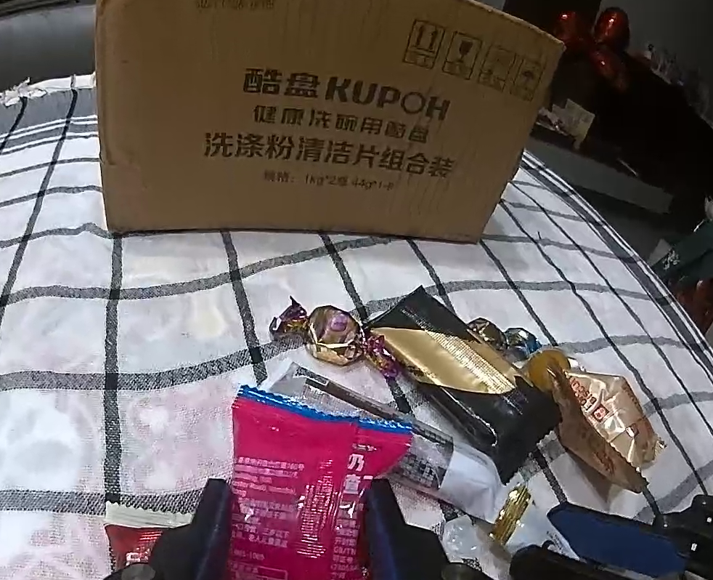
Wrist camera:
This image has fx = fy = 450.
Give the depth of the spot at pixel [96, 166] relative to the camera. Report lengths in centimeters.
Roughly 28 cm.
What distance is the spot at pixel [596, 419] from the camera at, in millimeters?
About 157 mm.
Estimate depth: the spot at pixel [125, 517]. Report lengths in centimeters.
Roughly 11 cm.
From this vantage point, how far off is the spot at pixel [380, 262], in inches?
Its depth is about 10 in.
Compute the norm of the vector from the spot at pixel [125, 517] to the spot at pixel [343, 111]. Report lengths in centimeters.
Looks like 20 cm.
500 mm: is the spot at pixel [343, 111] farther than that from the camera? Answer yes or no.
No
